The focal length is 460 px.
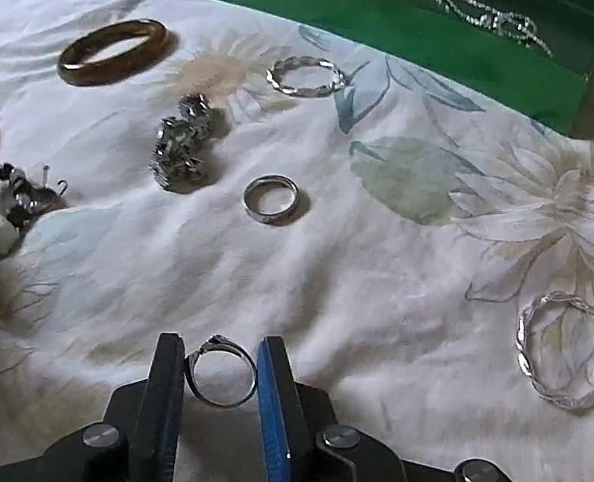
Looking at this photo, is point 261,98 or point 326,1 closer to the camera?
point 261,98

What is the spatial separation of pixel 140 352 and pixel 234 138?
10.5 cm

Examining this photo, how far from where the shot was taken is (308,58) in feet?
0.786

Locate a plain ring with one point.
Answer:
[270,198]

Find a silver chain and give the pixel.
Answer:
[487,15]

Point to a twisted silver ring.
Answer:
(308,76)

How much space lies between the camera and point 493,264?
0.148 m

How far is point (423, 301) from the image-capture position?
0.141m

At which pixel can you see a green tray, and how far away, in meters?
[360,19], 0.240 meters

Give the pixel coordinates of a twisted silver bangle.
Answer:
(565, 354)

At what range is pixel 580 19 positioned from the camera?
0.973 feet

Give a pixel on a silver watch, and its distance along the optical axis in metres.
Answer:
[184,149], 0.188 metres

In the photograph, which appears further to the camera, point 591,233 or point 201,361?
point 591,233

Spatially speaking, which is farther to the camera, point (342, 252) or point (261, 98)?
point (261, 98)

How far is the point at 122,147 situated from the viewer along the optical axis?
0.198 m

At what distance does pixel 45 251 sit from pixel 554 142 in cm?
22.7

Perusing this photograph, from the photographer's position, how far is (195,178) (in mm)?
182

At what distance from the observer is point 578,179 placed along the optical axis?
6.83 inches

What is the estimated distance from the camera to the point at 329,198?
0.170 meters

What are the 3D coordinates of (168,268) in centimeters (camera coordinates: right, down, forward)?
(-4.3, 0.9, 15.2)

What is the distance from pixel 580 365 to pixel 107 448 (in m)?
0.135

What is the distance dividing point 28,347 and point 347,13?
0.767ft

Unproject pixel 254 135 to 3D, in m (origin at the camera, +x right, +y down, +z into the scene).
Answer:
(-0.018, -0.046, 0.198)
